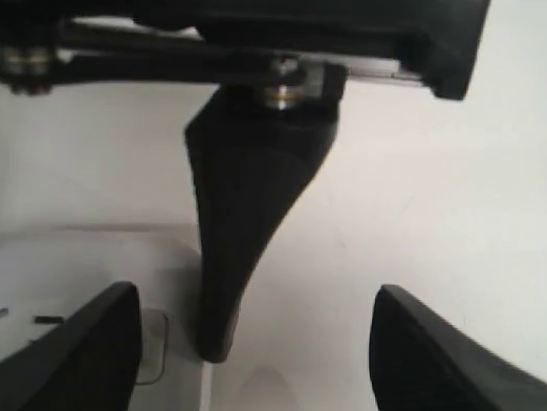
Q: nearer the camera? the point at column 222, row 239 or the point at column 67, row 403
A: The point at column 67, row 403.
Q: Check if the point at column 233, row 293 is closer to camera than the point at column 407, row 113. Reply YES or NO.
A: YES.
Q: Looking at this photo, what's the depth of the point at column 516, row 133?
A: 8.0 in.
Q: how far is the point at column 516, row 133 from the point at column 67, row 403 in real life
A: 7.3 in.
Q: If you measured straight from the point at column 525, row 117 to the point at column 222, row 239 with a ruler, what would you get?
A: 6.1 in.
